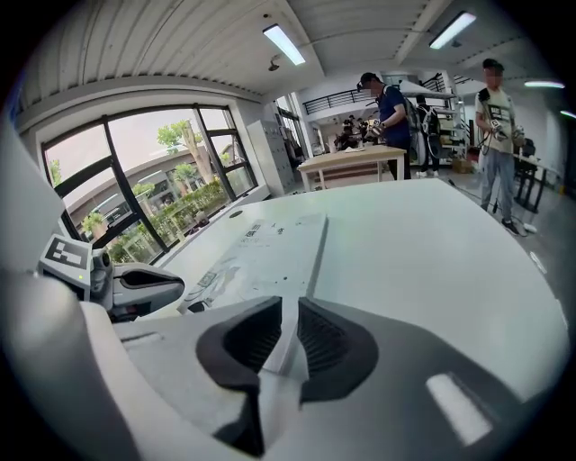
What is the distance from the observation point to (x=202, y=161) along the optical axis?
2.23 metres

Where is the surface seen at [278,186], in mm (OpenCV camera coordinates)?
(-249, -1105, 3326)

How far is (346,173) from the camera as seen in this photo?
10.877ft

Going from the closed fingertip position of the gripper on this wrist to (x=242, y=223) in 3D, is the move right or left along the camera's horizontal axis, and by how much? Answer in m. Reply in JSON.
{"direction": "left", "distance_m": 0.136}

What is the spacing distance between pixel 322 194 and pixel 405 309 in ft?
1.16

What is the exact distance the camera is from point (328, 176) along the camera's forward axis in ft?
11.42

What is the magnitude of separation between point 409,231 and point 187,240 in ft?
7.50

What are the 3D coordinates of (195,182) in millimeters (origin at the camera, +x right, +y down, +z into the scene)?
(-1727, -899, 2163)

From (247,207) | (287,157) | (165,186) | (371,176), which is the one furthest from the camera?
(287,157)

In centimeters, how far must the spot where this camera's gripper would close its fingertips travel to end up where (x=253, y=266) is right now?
11.7

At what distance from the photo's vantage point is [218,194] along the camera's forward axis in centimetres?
260.9

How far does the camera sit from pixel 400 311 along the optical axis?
0.328 feet

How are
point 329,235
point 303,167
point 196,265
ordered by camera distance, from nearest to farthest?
point 329,235 → point 196,265 → point 303,167

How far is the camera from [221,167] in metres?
2.51

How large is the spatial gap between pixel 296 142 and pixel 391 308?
5.37 metres

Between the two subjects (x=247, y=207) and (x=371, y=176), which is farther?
(x=371, y=176)

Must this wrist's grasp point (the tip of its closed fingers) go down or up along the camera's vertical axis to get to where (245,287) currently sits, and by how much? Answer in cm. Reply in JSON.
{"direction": "down", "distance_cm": 2.7}

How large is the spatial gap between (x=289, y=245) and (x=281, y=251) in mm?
19

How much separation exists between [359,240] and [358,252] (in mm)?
26

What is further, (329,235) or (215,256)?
(215,256)

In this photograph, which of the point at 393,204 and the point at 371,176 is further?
the point at 371,176

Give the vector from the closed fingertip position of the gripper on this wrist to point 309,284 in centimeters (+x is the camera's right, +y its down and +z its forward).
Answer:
(3.2, 1.2, 4.7)

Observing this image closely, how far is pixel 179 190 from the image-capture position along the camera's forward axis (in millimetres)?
1905

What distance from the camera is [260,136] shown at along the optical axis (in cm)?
274.2

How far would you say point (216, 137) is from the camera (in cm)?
240.1

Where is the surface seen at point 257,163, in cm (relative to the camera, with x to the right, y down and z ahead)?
(-76.6, -168.4, 315.3)

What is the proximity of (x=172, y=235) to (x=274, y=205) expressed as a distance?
2.27 metres
